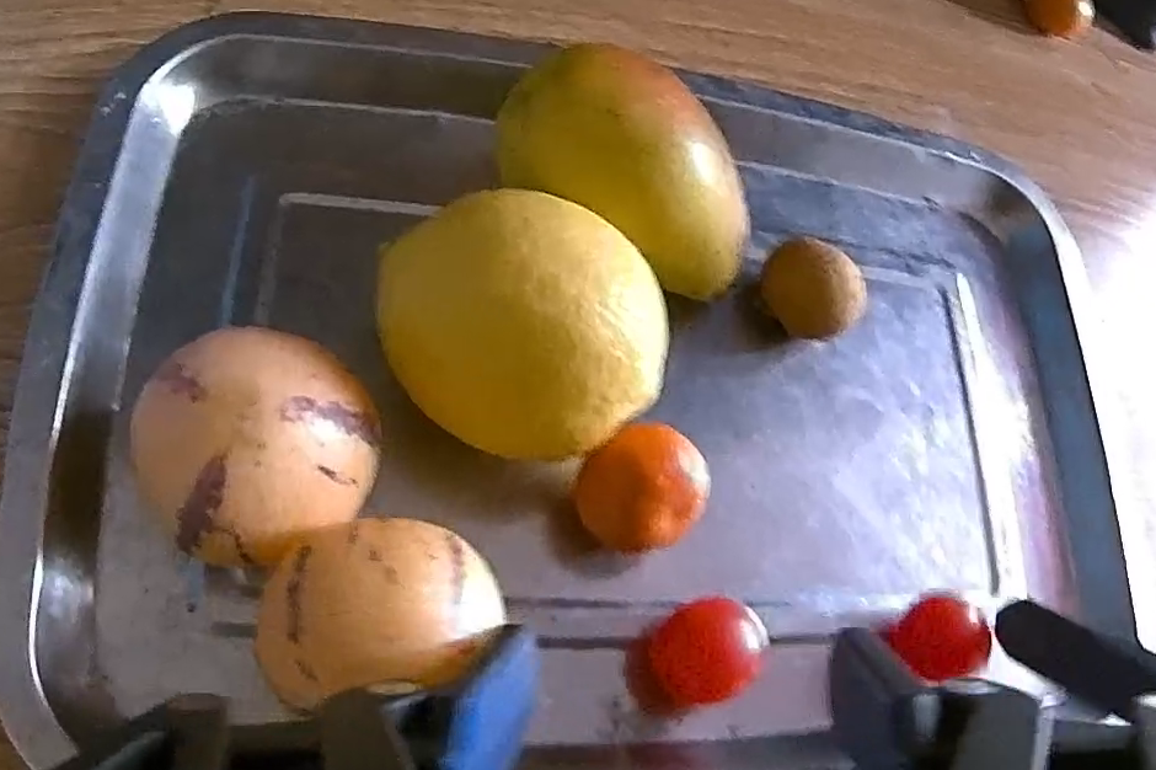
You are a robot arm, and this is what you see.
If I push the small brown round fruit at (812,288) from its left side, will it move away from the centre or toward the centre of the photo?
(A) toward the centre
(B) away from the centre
(B)

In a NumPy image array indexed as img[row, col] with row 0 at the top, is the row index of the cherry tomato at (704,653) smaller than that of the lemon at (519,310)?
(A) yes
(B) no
(B)

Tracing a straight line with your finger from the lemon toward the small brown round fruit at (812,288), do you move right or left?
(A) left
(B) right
(B)

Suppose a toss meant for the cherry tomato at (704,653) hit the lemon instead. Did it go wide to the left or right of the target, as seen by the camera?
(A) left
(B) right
(A)

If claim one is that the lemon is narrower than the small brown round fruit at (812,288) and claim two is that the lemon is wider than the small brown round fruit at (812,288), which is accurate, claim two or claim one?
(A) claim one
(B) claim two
(B)

